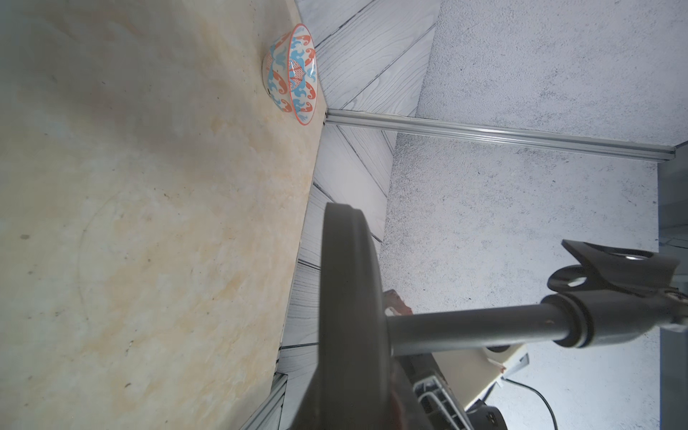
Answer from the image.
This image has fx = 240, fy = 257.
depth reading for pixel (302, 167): 55.0 centimeters
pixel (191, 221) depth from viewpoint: 26.2 centimeters
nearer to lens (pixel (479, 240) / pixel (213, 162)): Pixel (213, 162)
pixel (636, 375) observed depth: 60.6 centimeters
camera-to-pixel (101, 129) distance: 17.1 centimeters
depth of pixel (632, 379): 60.5 centimeters
